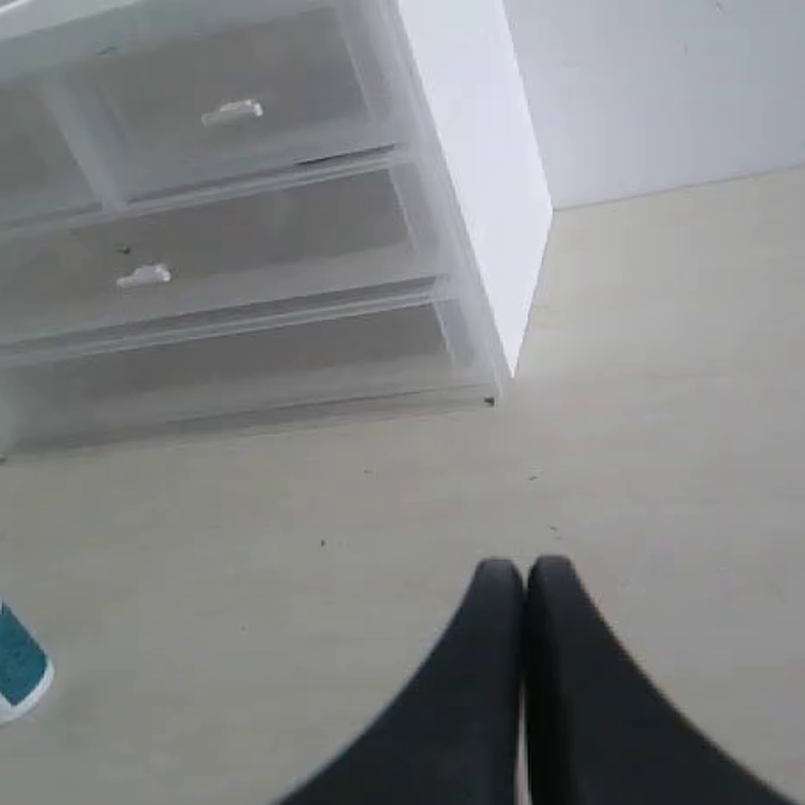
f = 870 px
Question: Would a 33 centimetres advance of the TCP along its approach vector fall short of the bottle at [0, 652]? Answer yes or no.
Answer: No.

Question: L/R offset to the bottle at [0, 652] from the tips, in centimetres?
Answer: About 21.6 centimetres left.

